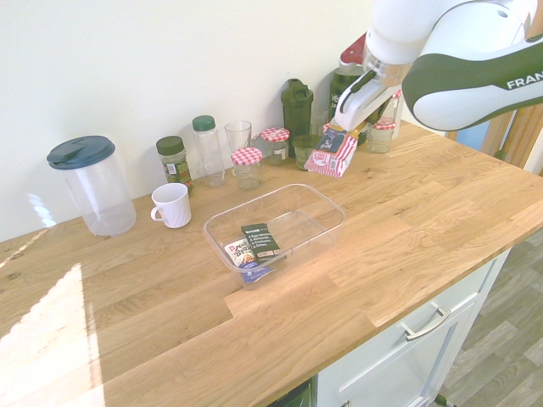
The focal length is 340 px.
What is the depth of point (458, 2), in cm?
36.2
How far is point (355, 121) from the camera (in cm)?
53.9
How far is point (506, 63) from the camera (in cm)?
29.5
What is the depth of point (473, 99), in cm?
33.1
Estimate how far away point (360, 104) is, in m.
0.499
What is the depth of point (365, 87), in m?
0.499
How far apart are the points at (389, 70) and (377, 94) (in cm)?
6.8
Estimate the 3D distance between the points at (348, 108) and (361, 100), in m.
0.022
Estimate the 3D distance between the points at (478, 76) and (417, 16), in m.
0.111
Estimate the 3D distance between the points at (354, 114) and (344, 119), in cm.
2.0
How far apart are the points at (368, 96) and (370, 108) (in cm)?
4.7
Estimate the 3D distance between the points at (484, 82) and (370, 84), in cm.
20.4
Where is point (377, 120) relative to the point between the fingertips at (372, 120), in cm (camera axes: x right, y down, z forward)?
0.5, 0.4, -1.6
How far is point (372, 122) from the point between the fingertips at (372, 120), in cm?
2.1
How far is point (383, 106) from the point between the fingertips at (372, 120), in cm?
6.1
